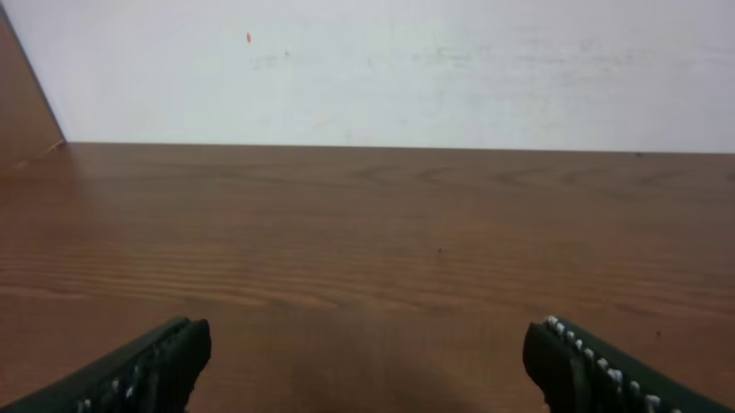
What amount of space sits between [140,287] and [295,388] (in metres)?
0.187

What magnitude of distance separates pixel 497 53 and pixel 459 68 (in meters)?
0.056

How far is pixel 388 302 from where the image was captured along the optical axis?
0.326 metres

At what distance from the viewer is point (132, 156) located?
0.587m

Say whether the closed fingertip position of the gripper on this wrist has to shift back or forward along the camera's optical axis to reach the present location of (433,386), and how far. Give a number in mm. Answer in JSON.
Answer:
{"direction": "forward", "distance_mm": 164}

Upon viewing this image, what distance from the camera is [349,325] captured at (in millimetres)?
305

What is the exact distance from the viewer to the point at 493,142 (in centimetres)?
60.3

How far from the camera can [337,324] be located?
12.02 inches

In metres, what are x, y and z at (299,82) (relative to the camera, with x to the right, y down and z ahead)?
(-0.108, -0.190, 0.568)

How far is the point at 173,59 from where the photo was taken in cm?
55.7

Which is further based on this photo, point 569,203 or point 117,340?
point 569,203

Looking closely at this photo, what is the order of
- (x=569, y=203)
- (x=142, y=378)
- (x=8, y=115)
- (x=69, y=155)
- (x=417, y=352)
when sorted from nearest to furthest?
1. (x=142, y=378)
2. (x=417, y=352)
3. (x=569, y=203)
4. (x=8, y=115)
5. (x=69, y=155)

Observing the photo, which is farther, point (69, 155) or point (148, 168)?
point (69, 155)

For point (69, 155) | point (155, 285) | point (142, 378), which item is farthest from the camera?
point (69, 155)

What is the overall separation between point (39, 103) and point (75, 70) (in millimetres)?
82

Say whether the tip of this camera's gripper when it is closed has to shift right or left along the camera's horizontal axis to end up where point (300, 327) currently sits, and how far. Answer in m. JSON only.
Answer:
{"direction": "left", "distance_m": 0.056}

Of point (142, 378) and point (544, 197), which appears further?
point (544, 197)

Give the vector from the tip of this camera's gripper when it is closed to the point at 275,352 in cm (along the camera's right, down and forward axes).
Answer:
(-7.1, 7.7, 18.7)

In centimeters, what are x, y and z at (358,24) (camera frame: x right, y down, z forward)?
(-1.6, -25.7, 52.4)

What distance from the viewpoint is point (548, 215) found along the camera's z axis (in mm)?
444

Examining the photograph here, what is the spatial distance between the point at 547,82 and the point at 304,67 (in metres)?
0.362

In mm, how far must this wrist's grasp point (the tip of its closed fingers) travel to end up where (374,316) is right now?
225

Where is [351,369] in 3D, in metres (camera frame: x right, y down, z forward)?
(-0.013, 0.119, 0.271)

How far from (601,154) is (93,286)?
2.272ft

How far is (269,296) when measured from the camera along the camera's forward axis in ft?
1.089

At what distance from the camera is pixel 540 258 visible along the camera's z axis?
375 mm

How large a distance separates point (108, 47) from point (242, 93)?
0.673ft
